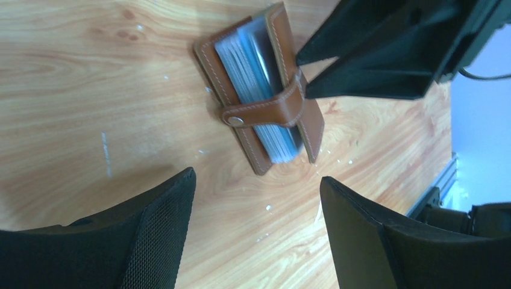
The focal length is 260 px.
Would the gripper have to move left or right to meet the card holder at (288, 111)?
Hmm, right.
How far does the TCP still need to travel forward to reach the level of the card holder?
3.2 centimeters in the pointing direction.
